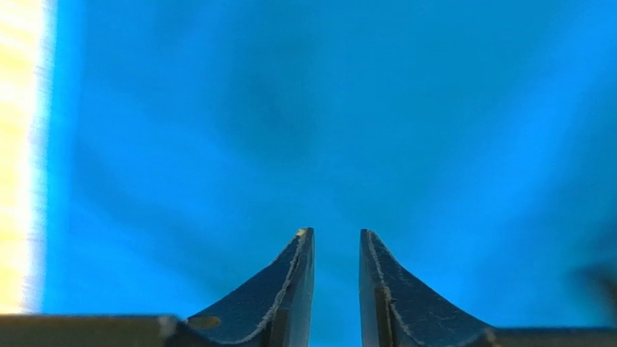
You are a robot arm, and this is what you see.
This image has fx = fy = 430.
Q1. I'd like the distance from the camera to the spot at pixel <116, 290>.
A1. Estimated at 8.1 inches.

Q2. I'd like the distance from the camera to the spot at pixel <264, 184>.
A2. Estimated at 7.4 inches.

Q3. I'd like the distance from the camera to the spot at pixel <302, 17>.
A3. Estimated at 6.1 inches.

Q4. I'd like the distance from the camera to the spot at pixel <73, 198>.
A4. Estimated at 7.1 inches.

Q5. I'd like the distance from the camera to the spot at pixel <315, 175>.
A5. Estimated at 7.4 inches.

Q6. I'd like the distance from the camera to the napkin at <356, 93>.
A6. Estimated at 6.8 inches.

